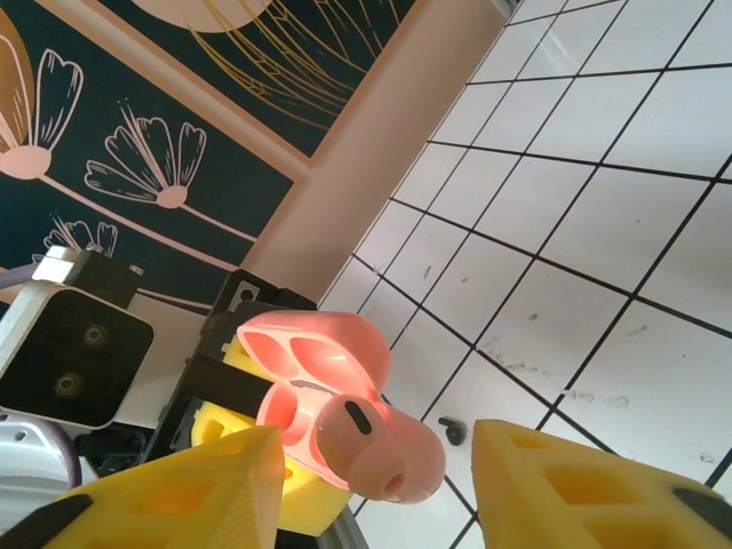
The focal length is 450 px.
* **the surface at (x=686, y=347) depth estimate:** 28.4 cm.
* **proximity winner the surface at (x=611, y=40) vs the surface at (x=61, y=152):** The surface at (x=611, y=40).
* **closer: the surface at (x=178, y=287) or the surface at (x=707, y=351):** The surface at (x=707, y=351).
